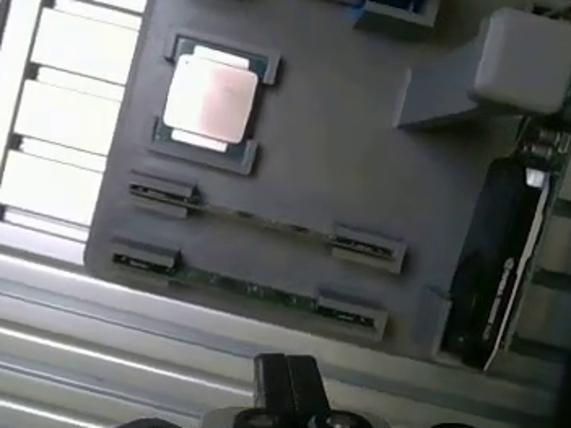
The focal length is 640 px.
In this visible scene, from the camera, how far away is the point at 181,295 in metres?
0.346

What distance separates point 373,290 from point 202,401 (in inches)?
4.40

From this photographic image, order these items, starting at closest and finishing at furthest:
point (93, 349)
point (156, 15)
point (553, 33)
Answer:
point (553, 33) < point (156, 15) < point (93, 349)

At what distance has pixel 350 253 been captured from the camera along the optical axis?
1.062 feet

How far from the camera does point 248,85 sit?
321 millimetres

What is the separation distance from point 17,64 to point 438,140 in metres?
0.229

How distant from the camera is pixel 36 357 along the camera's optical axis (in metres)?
0.347

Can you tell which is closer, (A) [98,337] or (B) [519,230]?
(B) [519,230]

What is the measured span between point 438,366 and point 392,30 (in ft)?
0.594

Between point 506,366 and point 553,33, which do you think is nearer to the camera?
point 553,33

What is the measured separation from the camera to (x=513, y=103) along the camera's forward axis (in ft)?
0.678

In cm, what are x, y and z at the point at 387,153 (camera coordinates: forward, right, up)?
(34.1, 5.3, 3.2)

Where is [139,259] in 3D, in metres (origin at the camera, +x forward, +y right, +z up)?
(0.317, -0.074, -0.023)

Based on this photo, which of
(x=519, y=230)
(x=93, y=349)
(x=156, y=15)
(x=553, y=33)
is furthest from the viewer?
(x=93, y=349)

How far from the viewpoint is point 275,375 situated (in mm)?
143

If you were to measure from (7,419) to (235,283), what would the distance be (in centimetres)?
15.0

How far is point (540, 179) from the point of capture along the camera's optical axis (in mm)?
274

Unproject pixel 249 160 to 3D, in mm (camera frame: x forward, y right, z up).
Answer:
(327, -19, 27)

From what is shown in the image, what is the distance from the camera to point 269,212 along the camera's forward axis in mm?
340

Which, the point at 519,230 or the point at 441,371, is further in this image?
the point at 441,371

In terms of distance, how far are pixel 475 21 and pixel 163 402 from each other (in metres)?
0.265

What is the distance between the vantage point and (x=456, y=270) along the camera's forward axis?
1.073 feet

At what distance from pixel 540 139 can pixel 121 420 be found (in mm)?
258
